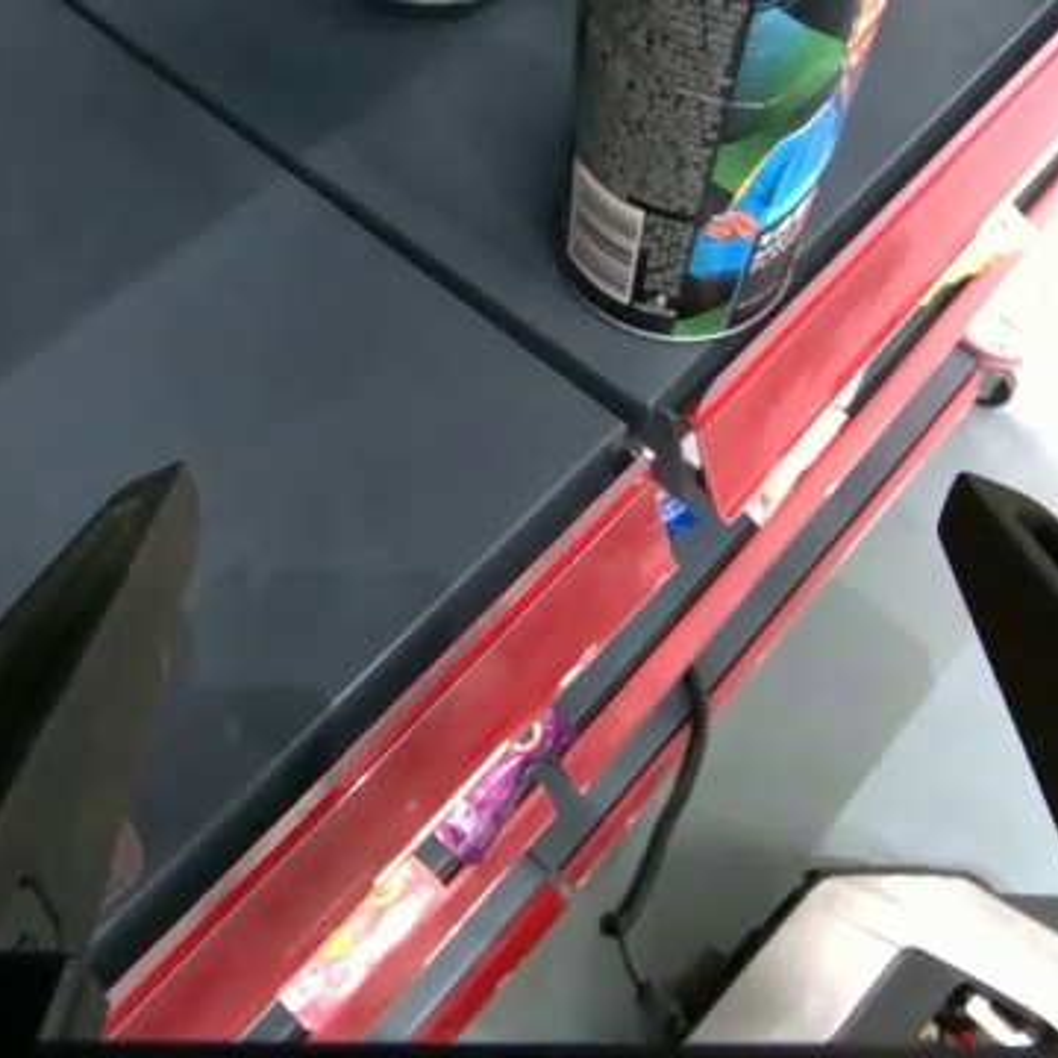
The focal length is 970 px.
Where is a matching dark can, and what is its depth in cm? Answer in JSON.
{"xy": [718, 77], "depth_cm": 19.8}
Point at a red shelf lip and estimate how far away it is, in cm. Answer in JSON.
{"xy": [836, 324], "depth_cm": 29.4}
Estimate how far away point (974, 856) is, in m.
1.10
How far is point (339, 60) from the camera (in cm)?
32.1
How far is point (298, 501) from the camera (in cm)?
24.8
